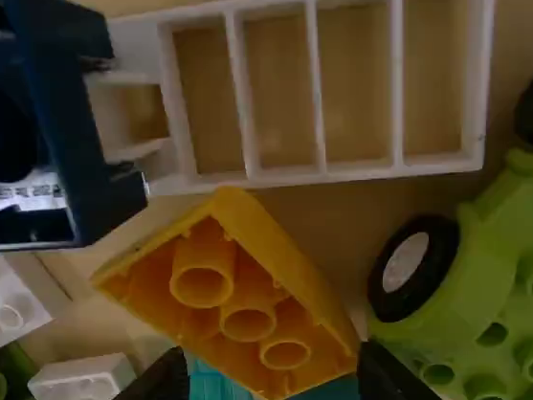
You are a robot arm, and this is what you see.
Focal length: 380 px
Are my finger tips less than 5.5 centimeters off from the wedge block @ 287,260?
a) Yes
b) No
a
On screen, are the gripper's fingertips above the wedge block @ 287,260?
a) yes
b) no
b
